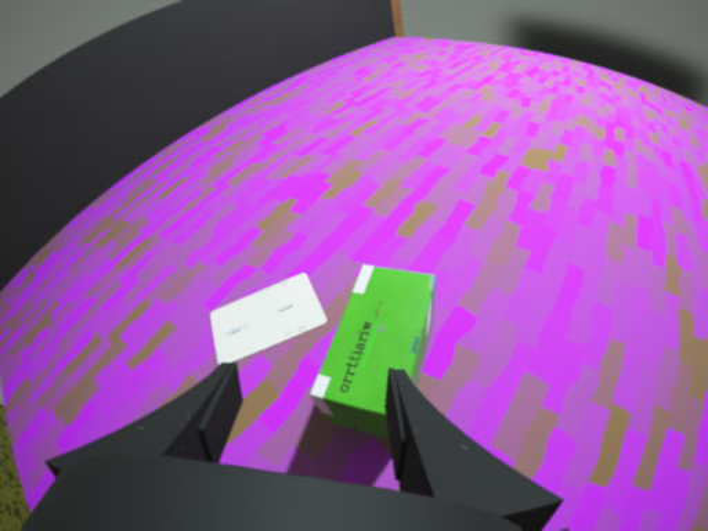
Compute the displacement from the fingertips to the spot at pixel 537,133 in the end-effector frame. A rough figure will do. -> 26 cm to the right, then 13 cm up, then 32 cm forward
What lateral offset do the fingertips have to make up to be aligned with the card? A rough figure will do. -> 5 cm to the left
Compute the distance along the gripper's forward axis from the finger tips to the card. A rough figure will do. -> 14 cm
